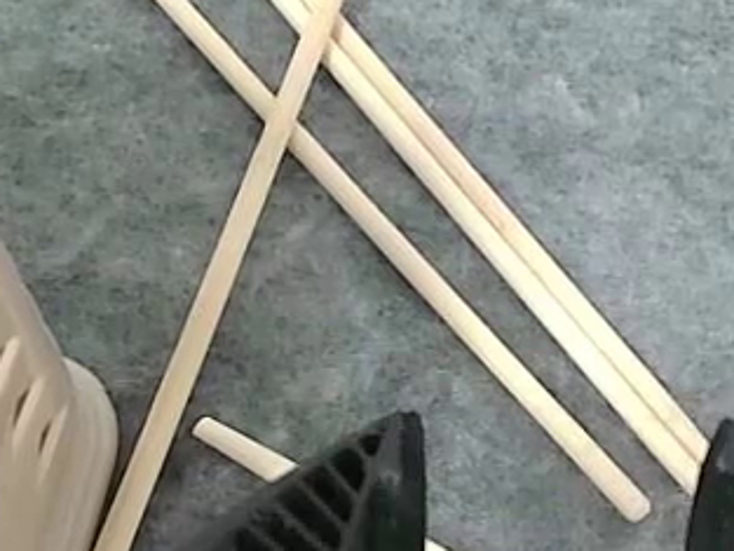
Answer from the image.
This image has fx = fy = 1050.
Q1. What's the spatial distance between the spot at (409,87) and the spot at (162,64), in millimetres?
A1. 58 millimeters

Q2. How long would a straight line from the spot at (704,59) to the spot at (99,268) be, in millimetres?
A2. 155 millimeters

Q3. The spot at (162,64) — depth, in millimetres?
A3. 259 millimeters

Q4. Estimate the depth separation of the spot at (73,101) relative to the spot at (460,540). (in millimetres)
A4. 47 millimeters

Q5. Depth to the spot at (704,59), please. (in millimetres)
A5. 263 millimeters

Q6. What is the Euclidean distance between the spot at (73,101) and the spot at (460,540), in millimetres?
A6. 134 millimeters

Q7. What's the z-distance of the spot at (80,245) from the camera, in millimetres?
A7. 238 millimeters

